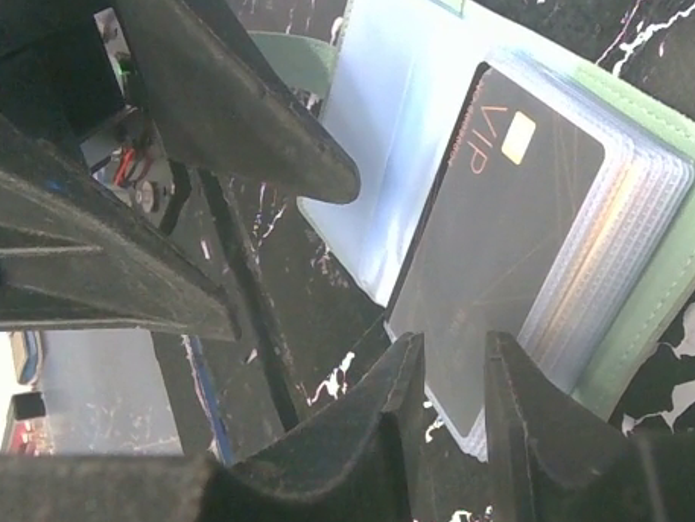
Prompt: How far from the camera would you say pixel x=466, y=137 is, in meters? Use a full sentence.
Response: The z-distance from the camera to pixel x=466, y=137 is 0.173 m.

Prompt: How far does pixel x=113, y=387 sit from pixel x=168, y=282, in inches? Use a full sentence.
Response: As the crow flies, pixel x=168, y=282 to pixel x=113, y=387 is 16.5 in.

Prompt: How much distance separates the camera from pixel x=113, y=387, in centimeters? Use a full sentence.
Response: From where the picture was taken, pixel x=113, y=387 is about 54.5 cm away.

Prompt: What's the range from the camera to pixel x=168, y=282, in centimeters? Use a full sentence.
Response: From where the picture was taken, pixel x=168, y=282 is about 16.0 cm away.

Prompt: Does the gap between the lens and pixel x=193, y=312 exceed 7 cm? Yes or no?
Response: yes

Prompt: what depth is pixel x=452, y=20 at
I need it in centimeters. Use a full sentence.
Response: The depth of pixel x=452, y=20 is 18.4 cm.

